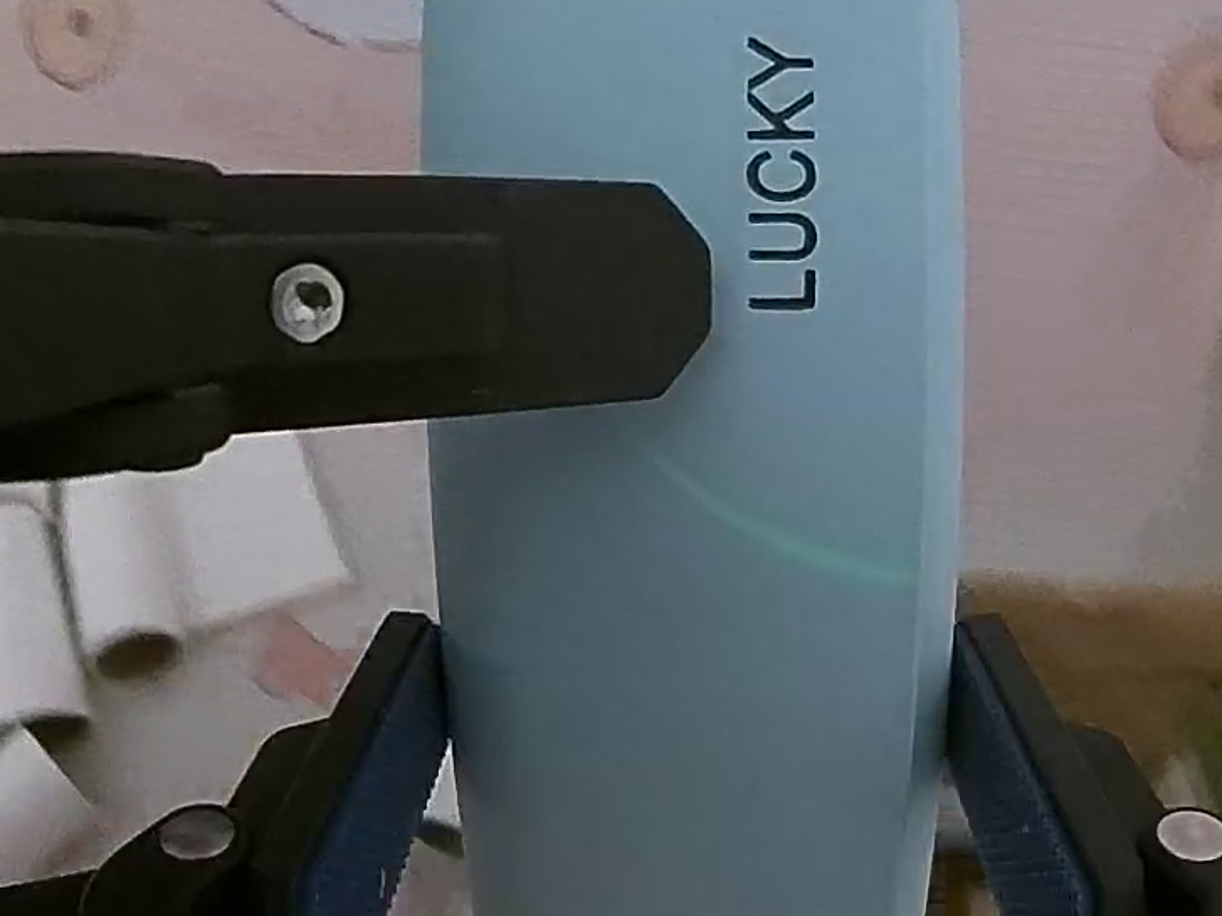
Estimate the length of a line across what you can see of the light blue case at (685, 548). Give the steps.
True size ≈ 5.7 cm
Endpoints: (436, 553), (957, 543)
Size in pixels = √((957 - 436)² + (553 - 543)²) = 521 px
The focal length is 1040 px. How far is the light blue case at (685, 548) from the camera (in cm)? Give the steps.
Depth = focal length × true size / size in pixels = 1040 × 5.7 / 521 = 11.4 cm
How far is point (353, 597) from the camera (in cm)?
41.3
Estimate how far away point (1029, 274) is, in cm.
49.6
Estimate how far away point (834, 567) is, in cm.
10.5
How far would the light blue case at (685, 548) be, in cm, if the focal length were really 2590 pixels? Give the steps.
Depth = focal length × true size / size in pixels = 2590 × 5.7 / 521 = 28.3 cm
